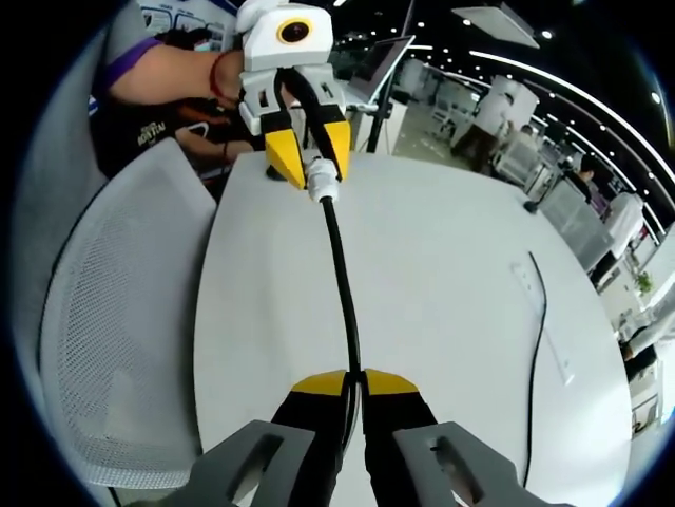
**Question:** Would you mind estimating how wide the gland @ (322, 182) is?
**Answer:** My estimate is 0.8 inches.

